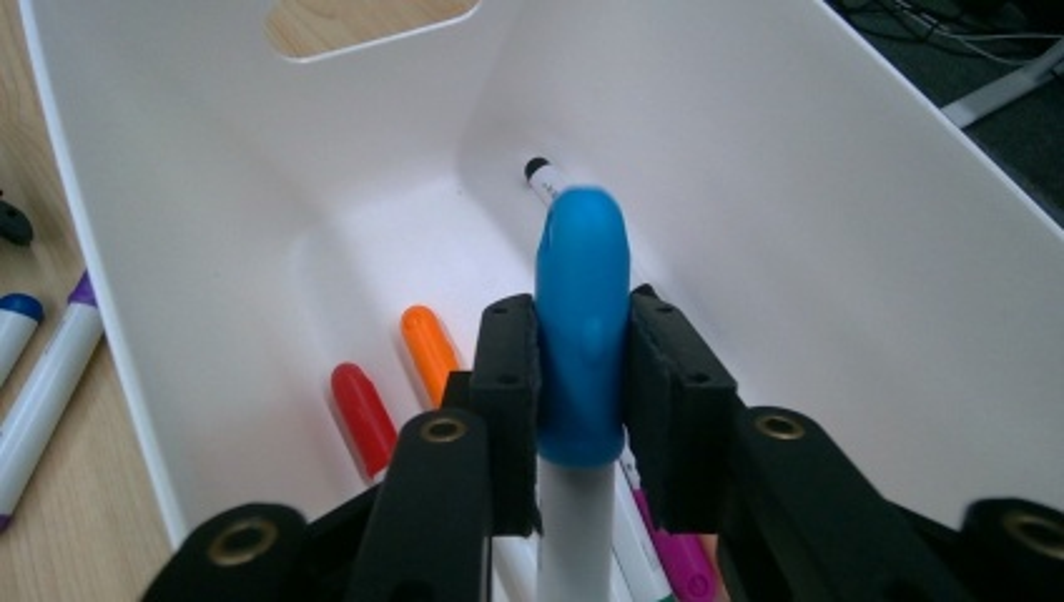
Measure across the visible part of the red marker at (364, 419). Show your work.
Physical size ≈ 1.6 cm
Edge pixels: (347, 428), (385, 410)
Apparent size = √((385 - 347)² + (428 - 410)²) = 42 px
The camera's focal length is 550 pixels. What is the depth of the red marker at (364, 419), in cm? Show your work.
Distance = focal length · physical size / apparent size = 550 · 1.6 / 42 = 21.0 cm
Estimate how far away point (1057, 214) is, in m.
1.252
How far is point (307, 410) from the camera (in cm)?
21.3
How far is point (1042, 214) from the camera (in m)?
0.129
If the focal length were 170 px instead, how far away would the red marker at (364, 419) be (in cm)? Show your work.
Distance = focal length · physical size / apparent size = 170 · 1.6 / 42 = 6.5 cm
